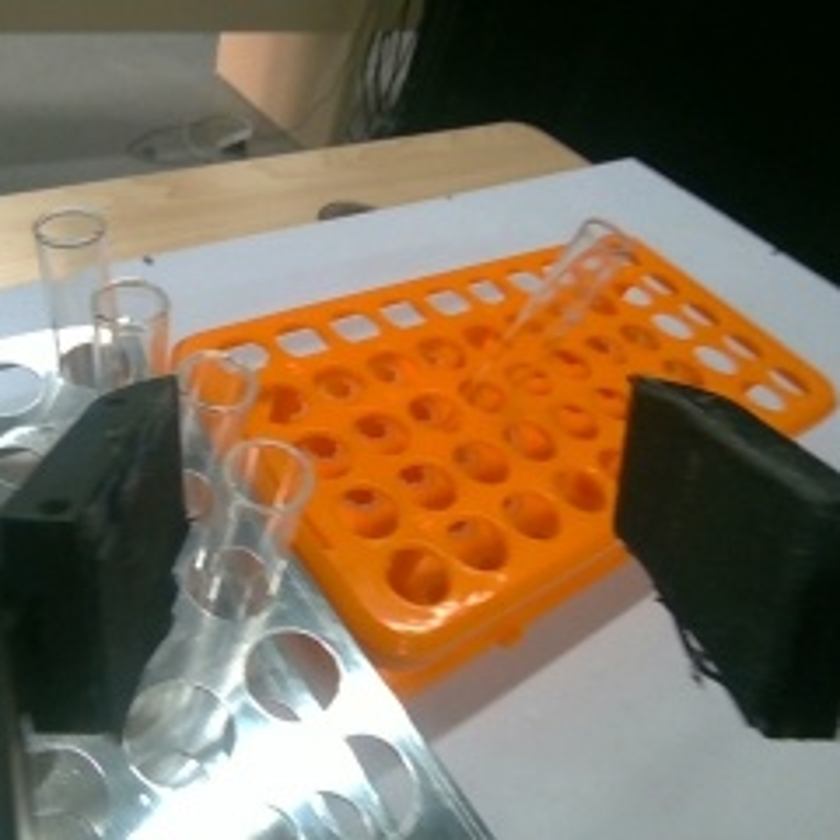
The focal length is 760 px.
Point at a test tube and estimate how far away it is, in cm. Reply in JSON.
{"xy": [71, 232], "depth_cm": 16.2}
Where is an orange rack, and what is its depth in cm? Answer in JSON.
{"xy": [456, 428], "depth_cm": 24.1}
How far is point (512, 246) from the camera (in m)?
0.43
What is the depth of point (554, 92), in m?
1.33
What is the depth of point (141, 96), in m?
2.02
